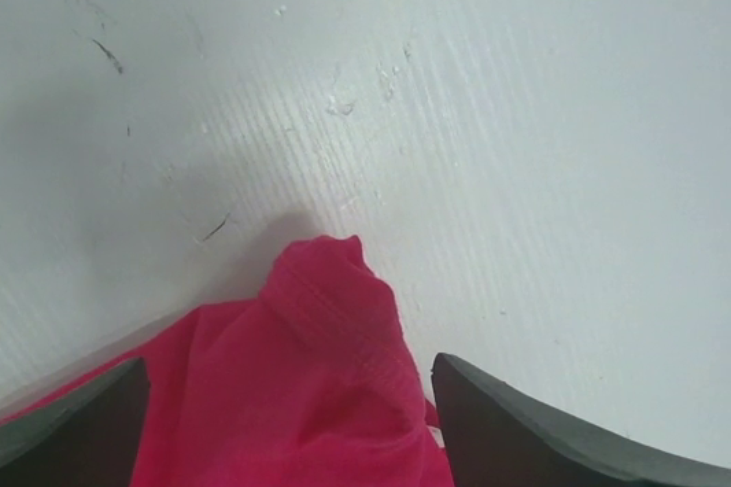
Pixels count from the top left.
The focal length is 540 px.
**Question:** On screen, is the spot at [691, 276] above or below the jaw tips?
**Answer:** In the frame, the spot at [691, 276] is above the jaw tips.

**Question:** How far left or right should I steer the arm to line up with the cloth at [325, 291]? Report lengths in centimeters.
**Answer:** It comes to 1.2 cm right.

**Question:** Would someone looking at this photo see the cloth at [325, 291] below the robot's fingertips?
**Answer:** No.

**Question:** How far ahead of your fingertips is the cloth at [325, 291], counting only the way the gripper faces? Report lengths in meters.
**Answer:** It's 0.036 m.

